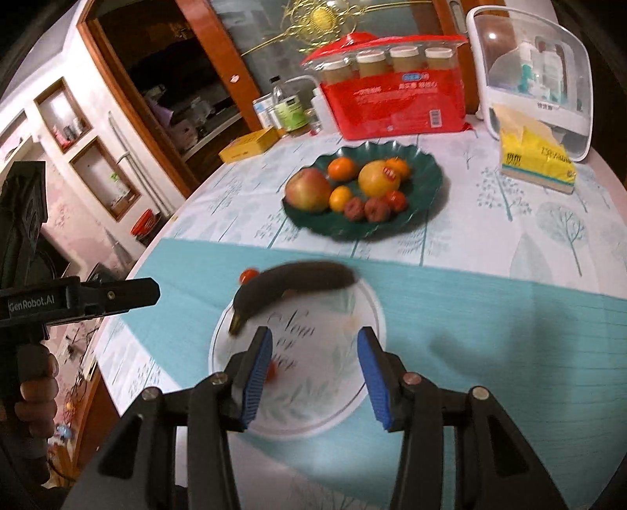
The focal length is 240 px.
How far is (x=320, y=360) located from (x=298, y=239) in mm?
175

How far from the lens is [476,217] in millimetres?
244

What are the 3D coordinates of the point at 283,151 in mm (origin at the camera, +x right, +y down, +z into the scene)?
(-81, -316, 581)

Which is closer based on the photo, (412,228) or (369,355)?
(369,355)

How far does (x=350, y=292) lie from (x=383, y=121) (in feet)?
1.25

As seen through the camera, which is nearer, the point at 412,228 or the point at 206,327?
the point at 412,228

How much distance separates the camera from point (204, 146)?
4.427ft

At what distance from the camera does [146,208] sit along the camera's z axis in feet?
4.53

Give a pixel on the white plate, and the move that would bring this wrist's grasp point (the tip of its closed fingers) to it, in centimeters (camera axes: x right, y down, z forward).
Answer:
[352,408], offset (3.2, 8.0, 4.8)

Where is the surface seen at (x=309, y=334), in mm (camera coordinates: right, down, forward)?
(-5, 65, 236)

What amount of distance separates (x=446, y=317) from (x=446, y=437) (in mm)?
108

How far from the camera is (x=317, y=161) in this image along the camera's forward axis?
0.41m

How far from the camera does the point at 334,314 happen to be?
9.51 inches

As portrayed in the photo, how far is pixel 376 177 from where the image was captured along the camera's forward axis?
27.5 centimetres

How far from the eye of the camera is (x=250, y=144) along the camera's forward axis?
0.62 metres

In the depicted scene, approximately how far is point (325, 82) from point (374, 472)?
1.913 feet

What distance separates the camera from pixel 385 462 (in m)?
0.14

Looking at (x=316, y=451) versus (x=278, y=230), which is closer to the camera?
(x=316, y=451)

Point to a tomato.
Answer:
[271, 372]
